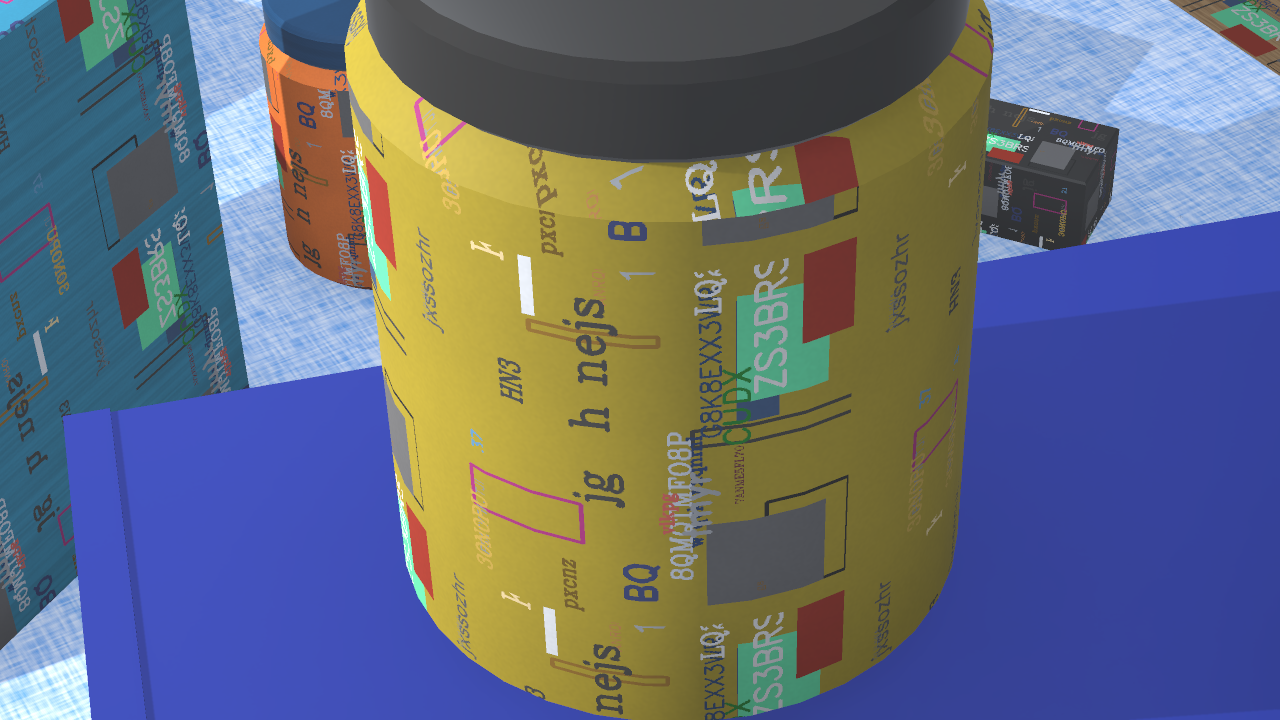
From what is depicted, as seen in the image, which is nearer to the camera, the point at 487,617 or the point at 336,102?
the point at 487,617

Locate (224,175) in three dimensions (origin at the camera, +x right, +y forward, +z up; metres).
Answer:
(-0.172, 1.028, 0.076)

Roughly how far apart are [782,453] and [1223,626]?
93 mm

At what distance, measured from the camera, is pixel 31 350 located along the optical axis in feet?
2.582

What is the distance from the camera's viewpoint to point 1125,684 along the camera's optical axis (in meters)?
0.379

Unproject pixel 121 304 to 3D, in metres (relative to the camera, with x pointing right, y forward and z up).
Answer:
(-0.171, 0.822, 0.018)

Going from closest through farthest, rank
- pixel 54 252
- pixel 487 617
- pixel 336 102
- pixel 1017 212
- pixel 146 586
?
pixel 487 617 → pixel 146 586 → pixel 54 252 → pixel 336 102 → pixel 1017 212

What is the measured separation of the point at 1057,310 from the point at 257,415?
0.144m

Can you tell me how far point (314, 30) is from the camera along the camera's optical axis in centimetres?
89.5

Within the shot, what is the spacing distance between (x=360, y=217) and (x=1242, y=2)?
1738 millimetres

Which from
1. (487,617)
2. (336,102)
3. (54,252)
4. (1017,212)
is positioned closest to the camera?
(487,617)

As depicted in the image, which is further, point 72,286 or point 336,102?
point 336,102

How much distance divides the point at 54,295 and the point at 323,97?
0.155 metres

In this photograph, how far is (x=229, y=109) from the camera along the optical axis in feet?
3.496

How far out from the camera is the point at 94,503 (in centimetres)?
41.6

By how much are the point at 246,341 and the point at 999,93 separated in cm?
34.1

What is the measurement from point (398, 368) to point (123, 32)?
0.454 m

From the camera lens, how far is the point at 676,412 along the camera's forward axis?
1.080ft

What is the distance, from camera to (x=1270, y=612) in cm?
39.0

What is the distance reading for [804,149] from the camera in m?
0.312

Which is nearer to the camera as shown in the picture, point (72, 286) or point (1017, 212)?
point (72, 286)

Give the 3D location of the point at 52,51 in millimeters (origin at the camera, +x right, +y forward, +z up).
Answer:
(-177, 752, 93)

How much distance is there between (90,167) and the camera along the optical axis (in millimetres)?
785
